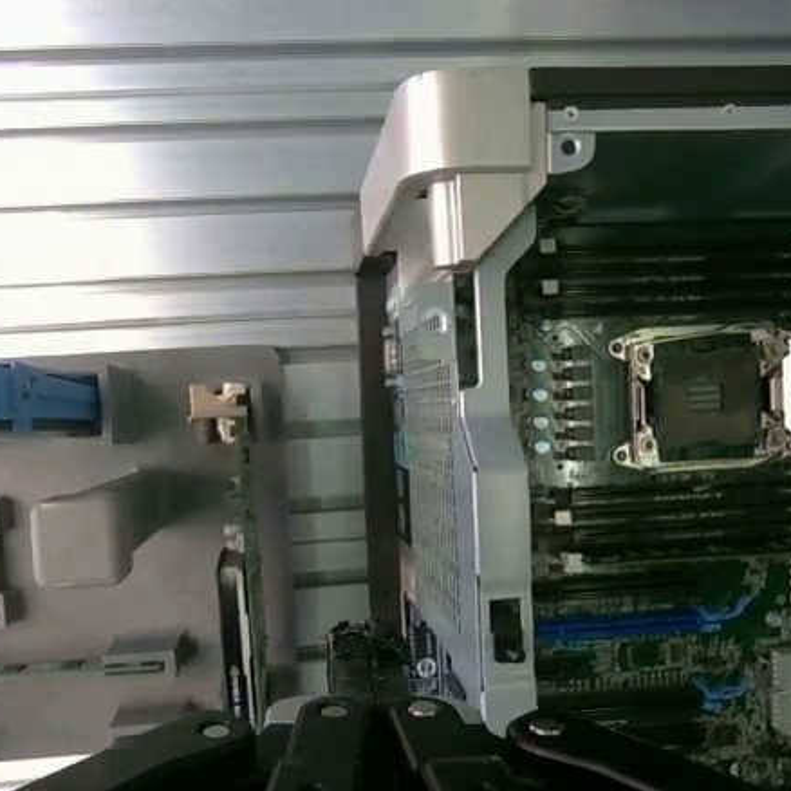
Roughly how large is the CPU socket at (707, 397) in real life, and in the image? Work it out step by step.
Physical size: about 8.1 cm
Opposite edges: (628, 399), (780, 396)
Size in the image = sqrt((780 - 628)^2 + (399 - 396)^2) = 152 px
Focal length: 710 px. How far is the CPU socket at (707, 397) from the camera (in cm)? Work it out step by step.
Depth = focal length * physical size / size in the image = 710 * 8.1 / 152 = 37.8 cm
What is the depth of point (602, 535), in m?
0.366
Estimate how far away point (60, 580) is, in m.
0.227
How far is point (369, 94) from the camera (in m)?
0.369
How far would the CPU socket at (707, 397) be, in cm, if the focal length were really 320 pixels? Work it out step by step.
Depth = focal length * physical size / size in the image = 320 * 8.1 / 152 = 17.1 cm
